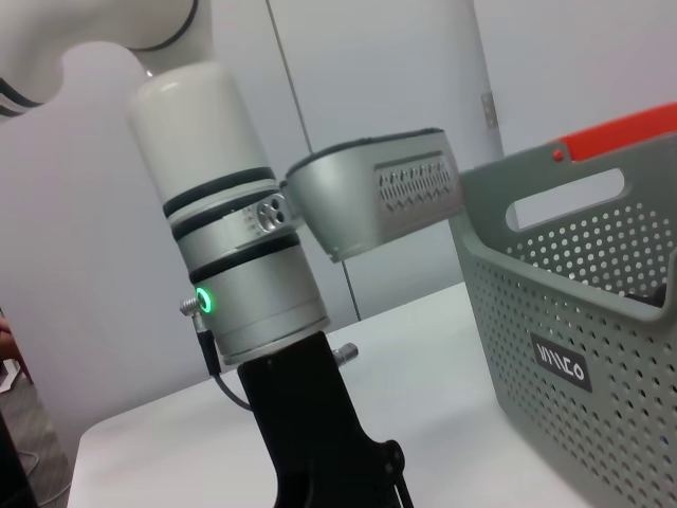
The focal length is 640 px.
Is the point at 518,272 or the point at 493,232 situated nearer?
the point at 518,272

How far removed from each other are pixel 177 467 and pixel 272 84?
1.525 feet

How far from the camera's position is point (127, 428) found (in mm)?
749

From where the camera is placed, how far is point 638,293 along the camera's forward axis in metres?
0.57

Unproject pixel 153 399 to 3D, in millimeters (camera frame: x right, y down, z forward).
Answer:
(-249, 187, 839)

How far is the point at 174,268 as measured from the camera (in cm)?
82.0

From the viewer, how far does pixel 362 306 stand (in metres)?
0.90

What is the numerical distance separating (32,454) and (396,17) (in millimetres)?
2121

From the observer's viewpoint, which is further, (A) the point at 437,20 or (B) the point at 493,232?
(A) the point at 437,20

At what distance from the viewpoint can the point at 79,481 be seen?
65.7 cm

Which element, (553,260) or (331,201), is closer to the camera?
(331,201)

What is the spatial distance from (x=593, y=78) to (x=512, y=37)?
0.11 metres

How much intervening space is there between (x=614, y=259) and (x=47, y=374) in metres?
0.67

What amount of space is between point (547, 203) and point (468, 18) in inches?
10.39

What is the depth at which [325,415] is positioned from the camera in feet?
1.14

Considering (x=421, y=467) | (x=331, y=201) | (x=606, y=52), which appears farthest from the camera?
(x=606, y=52)

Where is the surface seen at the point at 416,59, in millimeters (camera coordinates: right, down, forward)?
(91, -253, 832)

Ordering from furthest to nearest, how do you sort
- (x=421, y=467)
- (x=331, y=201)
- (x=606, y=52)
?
1. (x=606, y=52)
2. (x=421, y=467)
3. (x=331, y=201)

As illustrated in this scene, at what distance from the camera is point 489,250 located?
0.42 meters

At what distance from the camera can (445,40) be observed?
832 millimetres

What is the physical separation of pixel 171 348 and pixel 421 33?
0.52 metres

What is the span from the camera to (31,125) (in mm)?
754

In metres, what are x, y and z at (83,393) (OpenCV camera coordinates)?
(-0.334, 0.175, 0.824)
